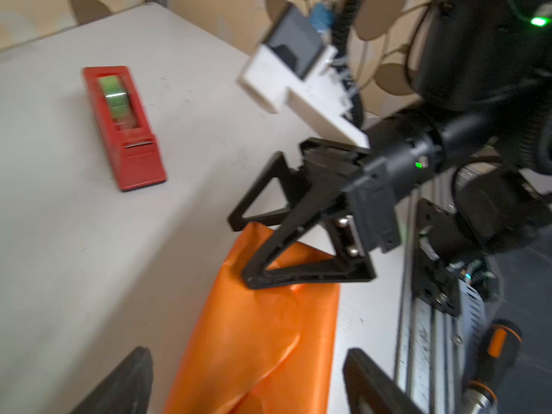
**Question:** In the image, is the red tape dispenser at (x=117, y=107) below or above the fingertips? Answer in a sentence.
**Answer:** The red tape dispenser at (x=117, y=107) appears above the fingertips in the image.

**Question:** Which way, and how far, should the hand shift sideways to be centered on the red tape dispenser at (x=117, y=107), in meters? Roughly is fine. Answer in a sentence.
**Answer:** The lateral move that lines the hand up with the red tape dispenser at (x=117, y=107) is 0.16 m to the left.

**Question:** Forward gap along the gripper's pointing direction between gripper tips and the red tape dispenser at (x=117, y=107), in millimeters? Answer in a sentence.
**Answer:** The red tape dispenser at (x=117, y=107) lies ahead of the gripper tips, along the gripper axis, by 271 mm.

